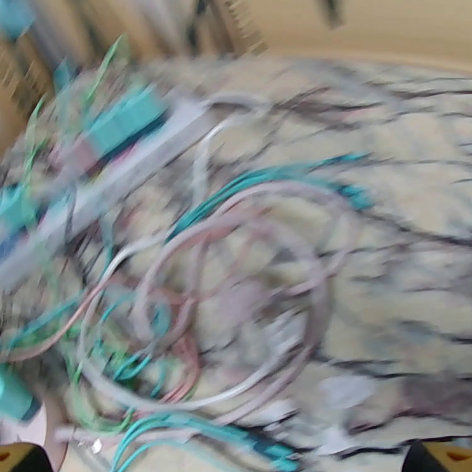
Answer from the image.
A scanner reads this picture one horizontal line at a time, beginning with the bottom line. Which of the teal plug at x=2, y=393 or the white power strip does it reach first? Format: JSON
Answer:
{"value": "the teal plug"}
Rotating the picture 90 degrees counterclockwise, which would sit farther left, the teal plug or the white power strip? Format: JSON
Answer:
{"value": "the white power strip"}
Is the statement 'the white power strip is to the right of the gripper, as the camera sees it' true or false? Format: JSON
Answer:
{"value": "false"}
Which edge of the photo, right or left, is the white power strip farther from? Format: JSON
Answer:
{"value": "right"}
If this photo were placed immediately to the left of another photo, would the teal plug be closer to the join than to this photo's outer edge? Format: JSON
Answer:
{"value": "no"}
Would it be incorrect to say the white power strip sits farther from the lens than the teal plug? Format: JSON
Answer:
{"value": "no"}
